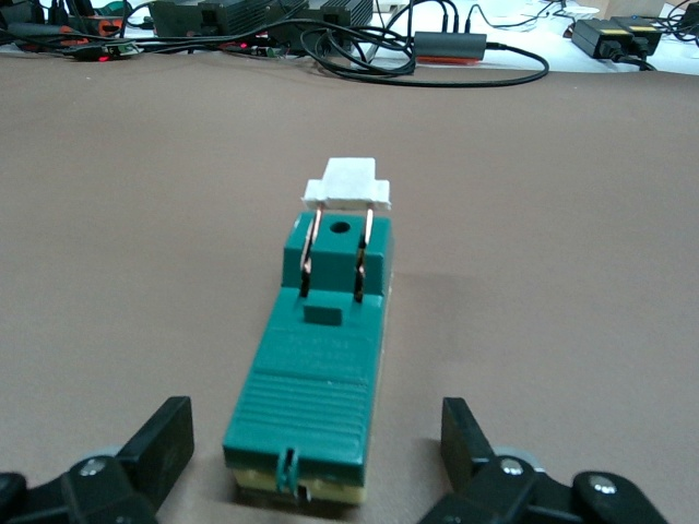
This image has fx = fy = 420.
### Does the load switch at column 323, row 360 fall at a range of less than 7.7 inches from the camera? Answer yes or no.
yes

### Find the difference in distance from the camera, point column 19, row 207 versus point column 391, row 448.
5.1 inches

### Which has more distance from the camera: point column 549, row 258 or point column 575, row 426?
point column 549, row 258

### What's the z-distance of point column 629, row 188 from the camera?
11.6 inches

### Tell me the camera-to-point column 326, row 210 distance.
7.6 inches

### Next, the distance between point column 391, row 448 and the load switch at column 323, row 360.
1.6 inches

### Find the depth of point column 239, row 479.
5.4 inches

